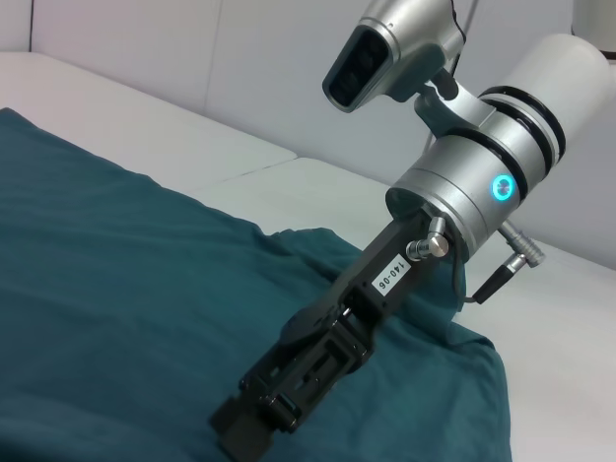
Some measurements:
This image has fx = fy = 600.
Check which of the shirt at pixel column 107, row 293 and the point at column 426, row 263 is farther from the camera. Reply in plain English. the shirt at pixel column 107, row 293
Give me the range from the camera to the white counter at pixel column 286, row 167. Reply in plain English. Estimated at 0.866 m.
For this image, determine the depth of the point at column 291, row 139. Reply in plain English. Somewhere near 0.966 m.
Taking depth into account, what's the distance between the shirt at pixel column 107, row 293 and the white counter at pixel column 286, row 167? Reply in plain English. I get 0.452 m.
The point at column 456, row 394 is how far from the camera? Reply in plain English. Depth: 0.441 m.
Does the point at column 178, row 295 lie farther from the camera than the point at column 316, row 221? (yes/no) no
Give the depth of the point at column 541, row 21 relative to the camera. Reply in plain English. Around 0.753 m.
